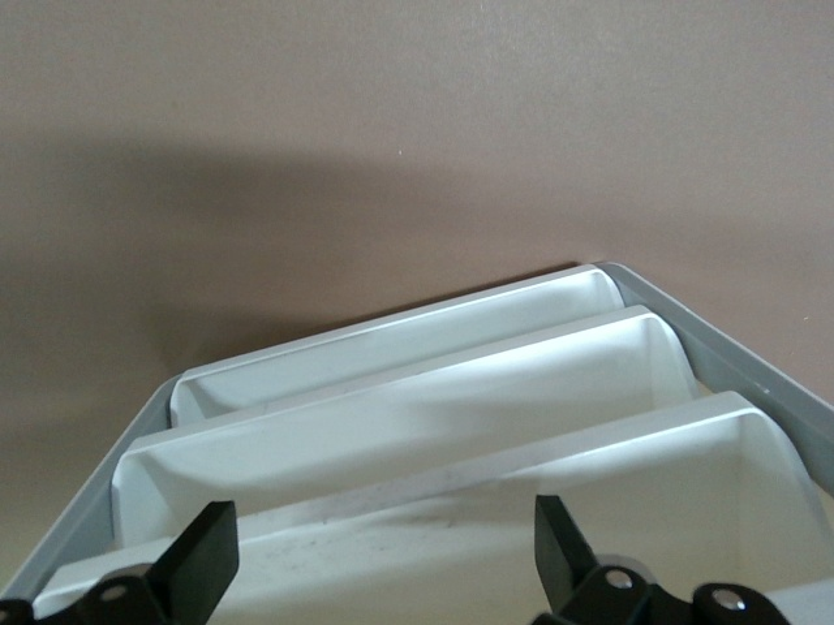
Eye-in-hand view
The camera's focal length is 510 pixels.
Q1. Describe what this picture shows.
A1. White plastic drawer-like bins sit stepped in a grey frame against a plain brownish surface, with two black gripper fingers at the bottom of the view.

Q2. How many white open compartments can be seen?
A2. There are three white open compartments.

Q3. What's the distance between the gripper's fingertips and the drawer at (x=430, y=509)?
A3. 0.014 metres

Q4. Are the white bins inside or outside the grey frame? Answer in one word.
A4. Inside

